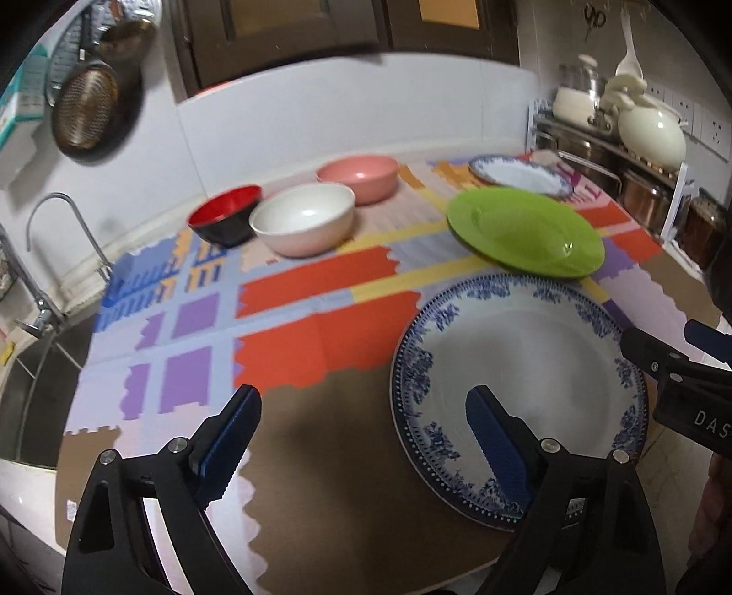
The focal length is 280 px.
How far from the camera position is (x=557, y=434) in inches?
5.56

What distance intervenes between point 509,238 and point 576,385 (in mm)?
196

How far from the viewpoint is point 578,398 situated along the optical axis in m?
0.154

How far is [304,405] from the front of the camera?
0.626ft

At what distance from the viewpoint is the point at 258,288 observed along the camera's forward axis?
0.957 feet

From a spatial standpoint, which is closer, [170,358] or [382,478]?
[382,478]

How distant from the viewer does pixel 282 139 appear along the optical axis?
40.2cm

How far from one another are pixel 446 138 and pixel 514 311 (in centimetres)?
43.3

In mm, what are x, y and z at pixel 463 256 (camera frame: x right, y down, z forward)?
(108, -59, 285)

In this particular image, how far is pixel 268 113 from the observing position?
0.360 meters

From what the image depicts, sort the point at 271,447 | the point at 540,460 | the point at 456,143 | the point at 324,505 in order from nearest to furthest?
the point at 540,460 → the point at 324,505 → the point at 271,447 → the point at 456,143

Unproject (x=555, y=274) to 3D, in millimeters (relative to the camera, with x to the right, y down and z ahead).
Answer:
(186, -36, 224)

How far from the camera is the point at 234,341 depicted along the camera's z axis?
243 mm

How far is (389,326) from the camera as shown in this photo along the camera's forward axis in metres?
0.232

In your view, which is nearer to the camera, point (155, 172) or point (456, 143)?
point (155, 172)

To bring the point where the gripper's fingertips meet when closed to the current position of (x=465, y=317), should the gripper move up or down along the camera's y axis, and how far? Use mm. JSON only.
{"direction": "up", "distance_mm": 30}

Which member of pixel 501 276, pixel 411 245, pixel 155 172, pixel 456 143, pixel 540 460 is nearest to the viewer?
pixel 540 460

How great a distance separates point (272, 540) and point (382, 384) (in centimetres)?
13.4

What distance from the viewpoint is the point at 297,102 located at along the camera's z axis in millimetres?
362

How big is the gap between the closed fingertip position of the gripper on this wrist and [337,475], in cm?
7.2

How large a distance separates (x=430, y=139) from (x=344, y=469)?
555 millimetres

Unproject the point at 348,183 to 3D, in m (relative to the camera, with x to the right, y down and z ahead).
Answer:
(-0.018, -0.167, 0.340)

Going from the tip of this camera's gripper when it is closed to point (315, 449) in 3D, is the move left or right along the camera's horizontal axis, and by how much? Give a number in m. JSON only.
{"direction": "left", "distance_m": 0.031}

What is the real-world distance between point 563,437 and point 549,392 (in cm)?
3.7

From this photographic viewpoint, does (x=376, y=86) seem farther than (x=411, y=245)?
Yes

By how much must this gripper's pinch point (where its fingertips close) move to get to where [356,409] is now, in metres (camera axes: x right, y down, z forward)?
(-0.004, 0.032, 0.054)

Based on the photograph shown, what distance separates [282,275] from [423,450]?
0.763 ft
